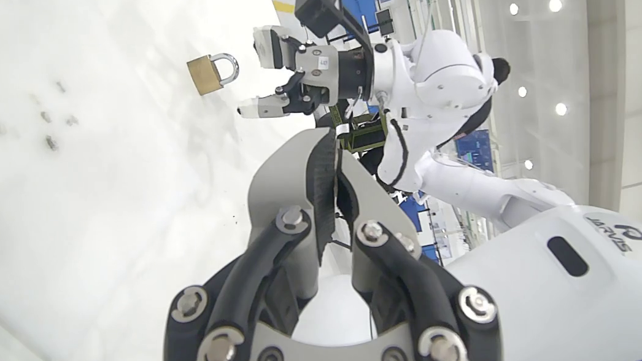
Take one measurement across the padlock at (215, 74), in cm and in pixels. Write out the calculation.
Actual size ≈ 4.3 cm
Edges: (209, 54), (220, 88)
Apparent size = √((220 - 209)² + (88 - 54)²) = 36 px
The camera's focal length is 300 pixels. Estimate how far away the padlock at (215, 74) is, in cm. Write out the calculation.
Distance = focal length · actual size / apparent size = 300 · 4.3 / 36 = 35.8 cm
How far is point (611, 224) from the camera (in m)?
0.354
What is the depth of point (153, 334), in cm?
23.8
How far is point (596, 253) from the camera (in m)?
0.328
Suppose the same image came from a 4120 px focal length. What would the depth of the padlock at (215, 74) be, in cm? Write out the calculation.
Distance = focal length · actual size / apparent size = 4120 · 4.3 / 36 = 492.1 cm
